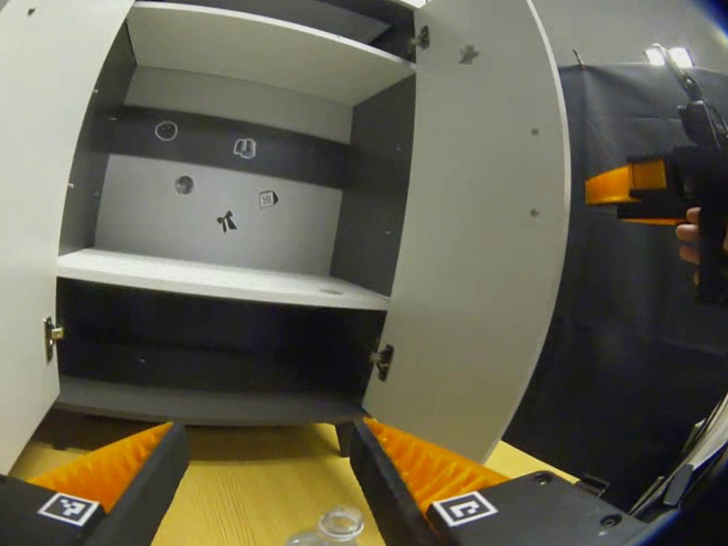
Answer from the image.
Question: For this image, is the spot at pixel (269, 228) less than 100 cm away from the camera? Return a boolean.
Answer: true

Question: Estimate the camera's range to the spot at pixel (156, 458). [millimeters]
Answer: 95 mm

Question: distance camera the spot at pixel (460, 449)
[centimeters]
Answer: 36.8 cm

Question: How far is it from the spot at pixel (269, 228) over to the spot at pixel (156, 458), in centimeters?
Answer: 64.8 cm

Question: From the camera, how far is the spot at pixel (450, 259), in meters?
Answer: 0.442 m

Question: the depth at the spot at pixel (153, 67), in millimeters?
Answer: 513 mm

